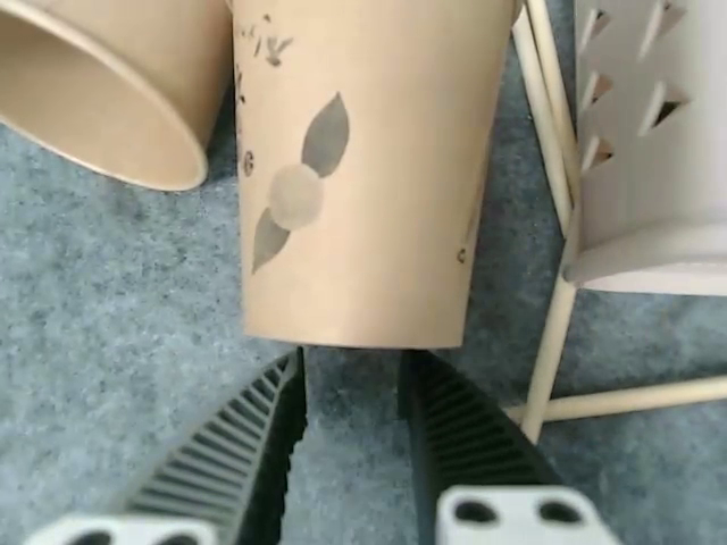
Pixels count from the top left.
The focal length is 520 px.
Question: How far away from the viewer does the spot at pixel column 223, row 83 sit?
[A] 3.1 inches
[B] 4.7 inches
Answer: B

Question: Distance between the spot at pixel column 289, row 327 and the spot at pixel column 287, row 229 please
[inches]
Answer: 0.6 inches.

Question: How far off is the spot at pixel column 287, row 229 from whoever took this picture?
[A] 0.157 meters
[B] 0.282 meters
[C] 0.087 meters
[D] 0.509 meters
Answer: C

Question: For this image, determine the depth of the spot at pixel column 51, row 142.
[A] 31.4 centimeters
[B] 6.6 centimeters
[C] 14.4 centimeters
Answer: C

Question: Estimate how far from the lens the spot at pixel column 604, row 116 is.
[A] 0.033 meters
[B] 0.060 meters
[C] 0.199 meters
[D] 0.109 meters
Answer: D

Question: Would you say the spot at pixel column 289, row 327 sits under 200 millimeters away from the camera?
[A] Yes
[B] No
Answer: A

